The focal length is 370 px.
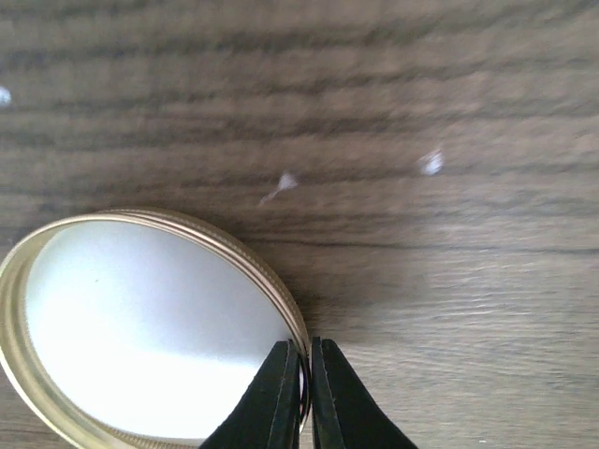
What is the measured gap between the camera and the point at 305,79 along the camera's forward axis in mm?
78

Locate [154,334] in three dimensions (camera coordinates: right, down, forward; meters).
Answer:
(-0.041, 0.029, 0.100)

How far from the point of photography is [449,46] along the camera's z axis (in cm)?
7.4

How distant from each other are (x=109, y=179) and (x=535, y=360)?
123 mm

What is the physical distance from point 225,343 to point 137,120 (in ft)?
0.198

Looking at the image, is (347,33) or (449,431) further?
(449,431)

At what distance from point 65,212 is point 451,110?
9.7 cm

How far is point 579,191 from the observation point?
8.3 centimetres

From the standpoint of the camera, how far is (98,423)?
0.385 feet

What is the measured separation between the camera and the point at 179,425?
4.50 inches

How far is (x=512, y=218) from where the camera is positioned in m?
0.086

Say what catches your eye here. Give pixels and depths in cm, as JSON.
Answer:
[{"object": "round lid", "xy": [140, 327], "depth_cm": 10.0}, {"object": "desk", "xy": [440, 281], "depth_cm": 9.4}]

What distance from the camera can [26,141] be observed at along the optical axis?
3.46 inches

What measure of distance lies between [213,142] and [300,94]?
0.023 m

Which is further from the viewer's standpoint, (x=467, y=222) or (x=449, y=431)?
(x=449, y=431)

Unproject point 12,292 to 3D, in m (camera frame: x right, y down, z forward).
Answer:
(-0.079, 0.018, 0.099)

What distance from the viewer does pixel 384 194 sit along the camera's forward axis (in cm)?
8.7
